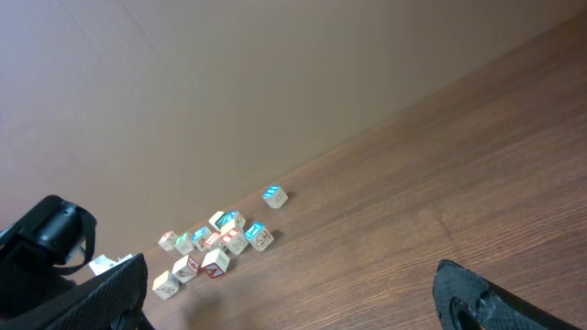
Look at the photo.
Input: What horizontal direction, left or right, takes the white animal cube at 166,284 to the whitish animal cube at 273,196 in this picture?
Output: right
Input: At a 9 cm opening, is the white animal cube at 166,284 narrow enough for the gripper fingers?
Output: yes
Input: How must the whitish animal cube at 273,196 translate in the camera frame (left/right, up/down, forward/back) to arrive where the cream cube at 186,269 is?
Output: 14.9 cm left, 12.2 cm down, 3.2 cm back
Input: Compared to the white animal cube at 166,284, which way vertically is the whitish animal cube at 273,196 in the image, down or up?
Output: up
